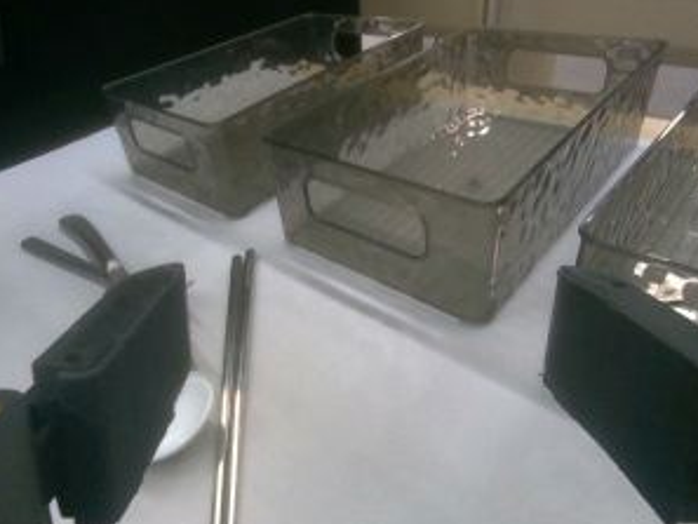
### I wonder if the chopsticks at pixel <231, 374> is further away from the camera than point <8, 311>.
Nope

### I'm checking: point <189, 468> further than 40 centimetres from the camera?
Nope

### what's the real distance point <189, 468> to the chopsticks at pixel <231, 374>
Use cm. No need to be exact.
~5 centimetres

